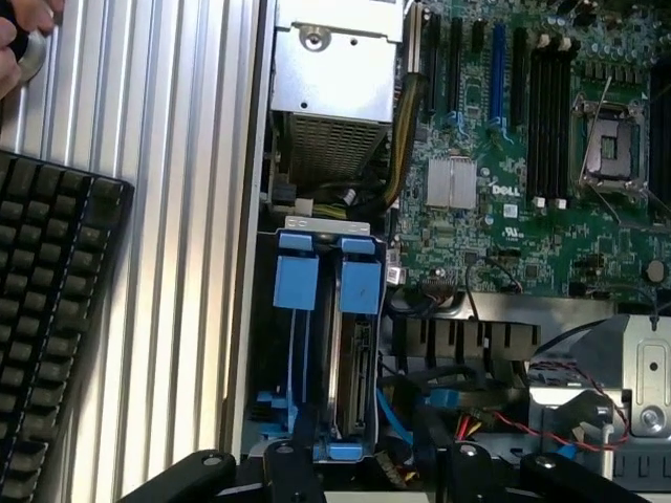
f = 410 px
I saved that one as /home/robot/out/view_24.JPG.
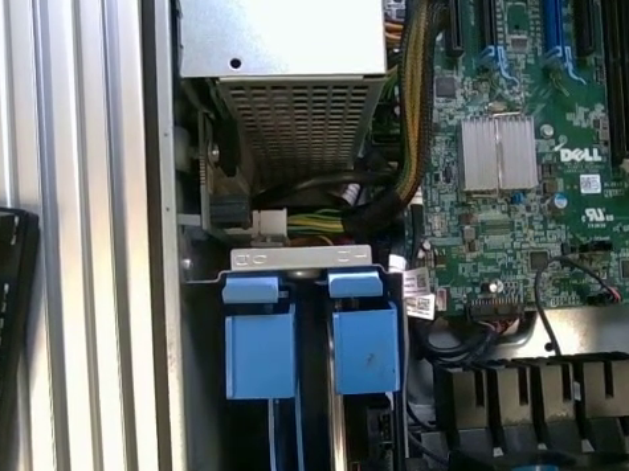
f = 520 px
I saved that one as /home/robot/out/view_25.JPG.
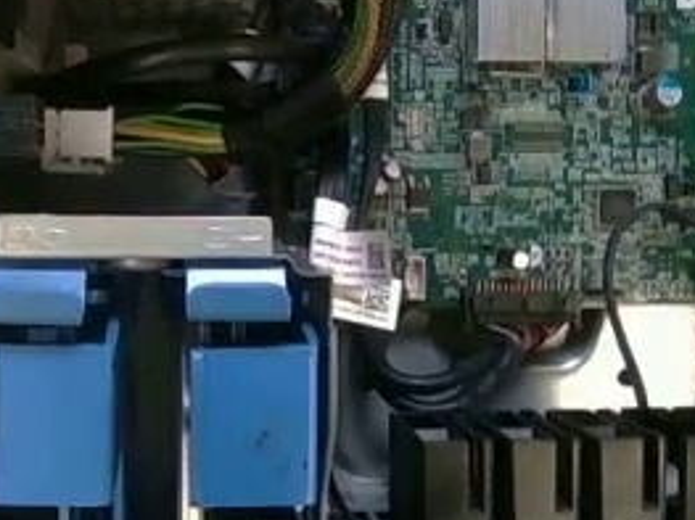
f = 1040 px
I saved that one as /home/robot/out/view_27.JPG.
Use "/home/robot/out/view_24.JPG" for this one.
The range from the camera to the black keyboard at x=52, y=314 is 317 mm.
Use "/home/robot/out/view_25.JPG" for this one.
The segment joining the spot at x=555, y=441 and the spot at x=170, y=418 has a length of 168 mm.
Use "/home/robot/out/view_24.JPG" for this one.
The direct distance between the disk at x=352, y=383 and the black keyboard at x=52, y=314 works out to 251 mm.
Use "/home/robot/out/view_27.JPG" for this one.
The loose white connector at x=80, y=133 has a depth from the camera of 209 mm.
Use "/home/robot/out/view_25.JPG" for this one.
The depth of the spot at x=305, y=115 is 193 mm.
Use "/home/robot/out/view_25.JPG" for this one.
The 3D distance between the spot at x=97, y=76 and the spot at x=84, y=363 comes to 174 mm.
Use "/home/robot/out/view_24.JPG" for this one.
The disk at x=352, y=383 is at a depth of 215 mm.
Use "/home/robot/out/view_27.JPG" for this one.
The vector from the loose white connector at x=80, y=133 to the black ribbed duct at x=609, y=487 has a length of 142 mm.
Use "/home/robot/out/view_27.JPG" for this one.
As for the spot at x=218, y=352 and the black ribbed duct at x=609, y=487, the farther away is the black ribbed duct at x=609, y=487.
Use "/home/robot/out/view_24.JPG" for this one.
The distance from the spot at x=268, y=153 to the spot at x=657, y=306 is 380 mm.
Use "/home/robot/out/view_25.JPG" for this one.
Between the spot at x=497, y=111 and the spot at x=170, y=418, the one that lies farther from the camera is the spot at x=497, y=111.
